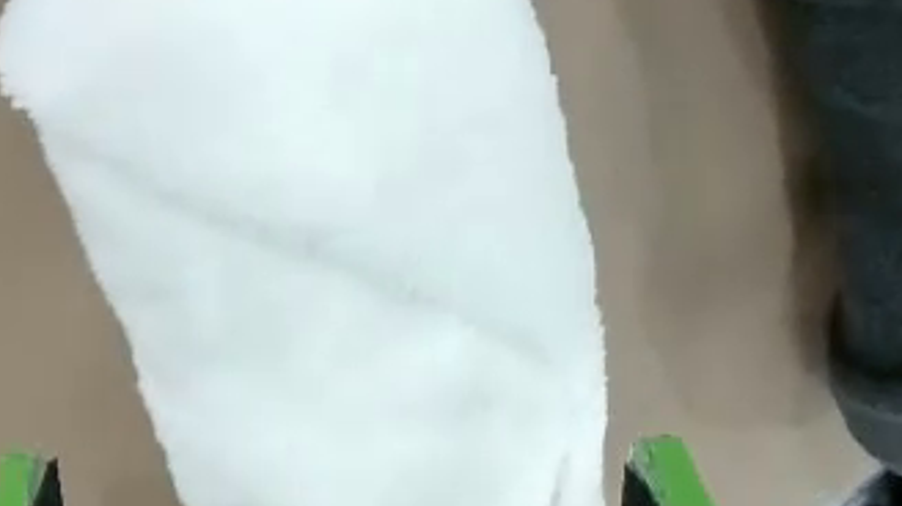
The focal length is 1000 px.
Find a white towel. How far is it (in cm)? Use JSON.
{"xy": [331, 292], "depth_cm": 14.9}
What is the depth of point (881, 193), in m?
0.222
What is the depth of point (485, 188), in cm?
15.1
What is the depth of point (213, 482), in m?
0.166
